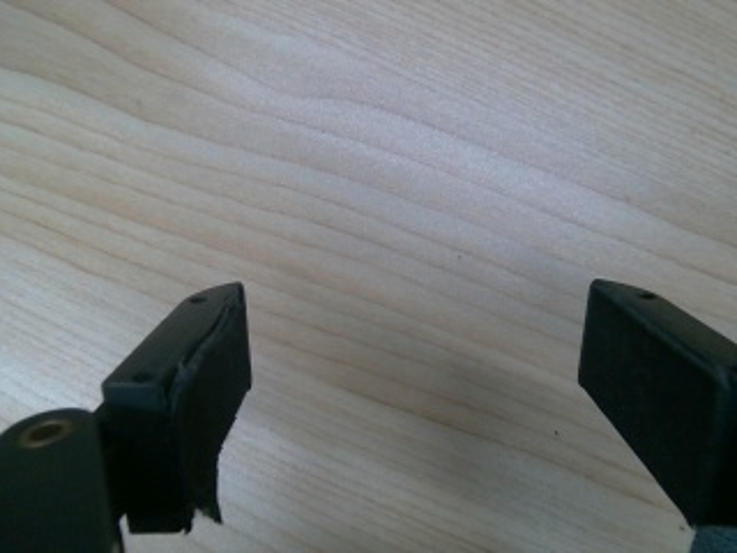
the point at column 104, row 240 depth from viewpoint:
13.6 cm
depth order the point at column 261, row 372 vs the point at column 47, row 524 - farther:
the point at column 261, row 372
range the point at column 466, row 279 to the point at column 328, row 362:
4.3 cm
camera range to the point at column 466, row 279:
13.5 cm
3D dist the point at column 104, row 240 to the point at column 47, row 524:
10.1 cm
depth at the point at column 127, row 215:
13.7 cm
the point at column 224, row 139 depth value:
14.0 cm
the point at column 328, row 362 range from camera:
13.2 cm
